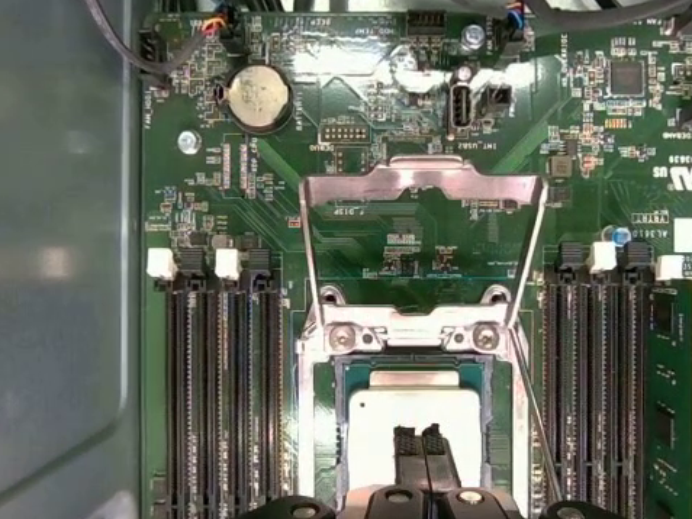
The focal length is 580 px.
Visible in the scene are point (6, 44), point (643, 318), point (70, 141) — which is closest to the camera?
point (6, 44)

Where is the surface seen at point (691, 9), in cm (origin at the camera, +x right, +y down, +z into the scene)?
(11.2, -8.1, 17.7)

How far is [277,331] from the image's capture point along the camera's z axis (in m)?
0.192

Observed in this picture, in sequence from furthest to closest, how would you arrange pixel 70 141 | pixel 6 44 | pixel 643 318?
pixel 643 318 → pixel 70 141 → pixel 6 44

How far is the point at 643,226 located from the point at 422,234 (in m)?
0.075

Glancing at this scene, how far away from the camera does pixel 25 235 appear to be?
0.140m

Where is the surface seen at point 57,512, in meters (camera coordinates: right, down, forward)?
(-0.074, 0.065, 0.153)

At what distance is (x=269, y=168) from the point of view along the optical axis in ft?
0.639

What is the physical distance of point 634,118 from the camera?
18.7 cm

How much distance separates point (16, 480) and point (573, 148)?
18.3 cm

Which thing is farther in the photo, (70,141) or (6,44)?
(70,141)

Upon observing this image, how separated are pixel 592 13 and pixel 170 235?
0.155 metres

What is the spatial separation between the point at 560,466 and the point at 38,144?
181mm

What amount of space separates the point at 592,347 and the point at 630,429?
0.030 m

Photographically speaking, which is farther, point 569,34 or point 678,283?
point 569,34

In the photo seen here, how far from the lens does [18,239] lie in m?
0.137

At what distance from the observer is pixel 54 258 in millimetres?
152

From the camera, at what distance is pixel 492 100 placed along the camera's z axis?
0.181 m

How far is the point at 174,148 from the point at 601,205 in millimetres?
145

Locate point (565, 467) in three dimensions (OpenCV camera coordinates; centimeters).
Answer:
(7.3, 7.0, 18.6)

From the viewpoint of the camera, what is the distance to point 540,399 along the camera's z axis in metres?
0.187

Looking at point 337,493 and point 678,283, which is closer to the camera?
point 678,283

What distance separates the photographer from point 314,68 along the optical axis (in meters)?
0.194
